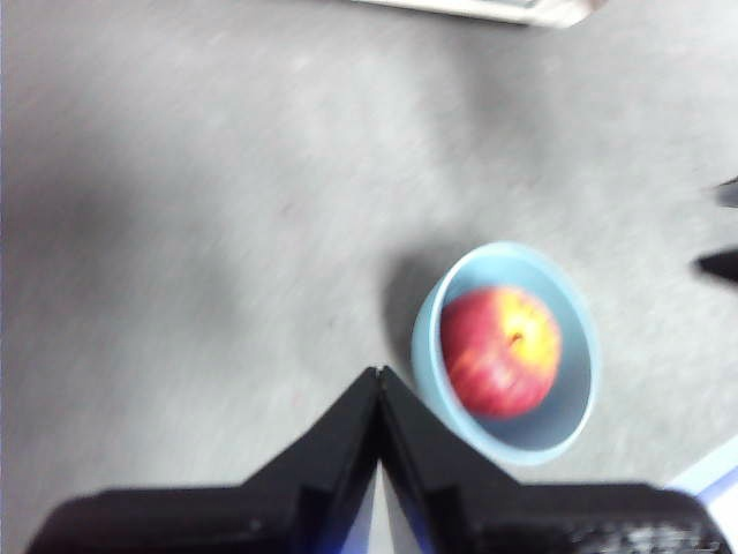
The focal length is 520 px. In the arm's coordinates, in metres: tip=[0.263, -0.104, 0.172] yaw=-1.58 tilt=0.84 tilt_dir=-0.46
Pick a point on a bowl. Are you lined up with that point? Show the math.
Bowl: pixel (571, 403)
Going straight down, the gripper lands at: (239, 436)
Error right in the picture: about 0.186 m
Error up in the picture: about 0.021 m
Picture right, in the arm's axes = (cos(yaw), sin(yaw)) = (cos(-1.58), sin(-1.58)) = (-0.009, -1.000)
Picture up, in the arm's axes = (-sin(yaw), cos(yaw)) = (1.000, -0.009)
Move = error right * picture right + error up * picture up = 0.186 * (-0.009, -1.000) + 0.021 * (1.000, -0.009) = (0.019, -0.186) m
New position = tip + move = (0.263, -0.104) + (0.019, -0.186) = (0.282, -0.290) m
Distance to move = sqrt(0.019^2 + (-0.186)^2) = 0.187 m
Lined up (within 0.02 m)? 0.187 >= 0.02, so no
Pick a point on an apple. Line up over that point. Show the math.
Apple: pixel (502, 350)
Going straight down, the gripper lands at: (239, 436)
Error right in the picture: about 0.124 m
Error up in the picture: about 0.043 m
Picture right, in the arm's axes = (cos(yaw), sin(yaw)) = (cos(-1.58), sin(-1.58)) = (-0.009, -1.000)
Picture up, in the arm's axes = (-sin(yaw), cos(yaw)) = (1.000, -0.009)
Move = error right * picture right + error up * picture up = 0.124 * (-0.009, -1.000) + 0.043 * (1.000, -0.009) = (0.042, -0.124) m
New position = tip + move = (0.263, -0.104) + (0.042, -0.124) = (0.305, -0.228) m
Distance to move = sqrt(0.042^2 + (-0.124)^2) = 0.131 m
Lined up before the move (within 0.02 m)? 0.131 >= 0.02, so no
